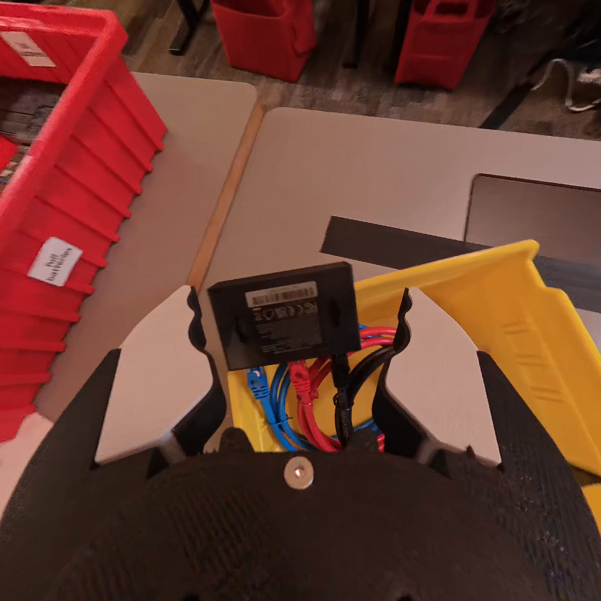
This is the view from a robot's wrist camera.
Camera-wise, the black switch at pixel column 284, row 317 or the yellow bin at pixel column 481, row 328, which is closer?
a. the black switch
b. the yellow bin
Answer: a.
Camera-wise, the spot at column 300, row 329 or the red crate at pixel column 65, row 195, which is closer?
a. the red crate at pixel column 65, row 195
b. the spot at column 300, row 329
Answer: b.
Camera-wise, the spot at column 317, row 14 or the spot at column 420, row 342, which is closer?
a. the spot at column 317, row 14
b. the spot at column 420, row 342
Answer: b.
